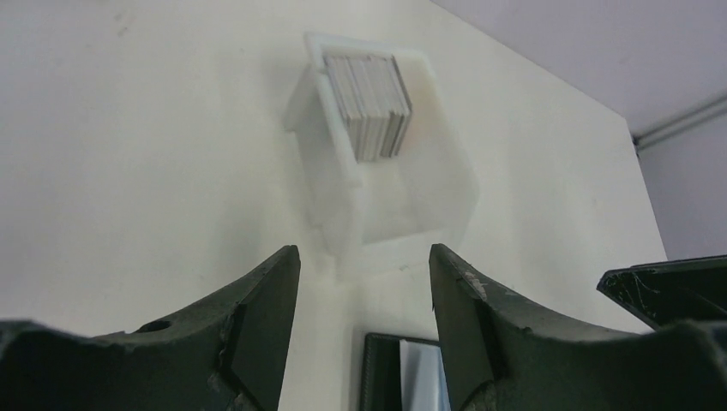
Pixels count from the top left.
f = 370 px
Operator: Which of the point at (495,75) and the point at (705,317) is at the front, depth-wise?
Robot: the point at (705,317)
Operator: Would you say the point at (133,261) is behind the point at (427,379), depth-wise, from the camera's view?
Robot: no
Operator: Tell me how far into the scene the point at (262,335) sits, measured from the camera. Use cm.
Robot: 9.5cm
Operator: Checking: how far is the point at (425,73) from my camera right now in cm?
Robot: 31.6cm
Operator: The point at (262,335) from the point at (653,145), distance in cm?
Robot: 86.3cm
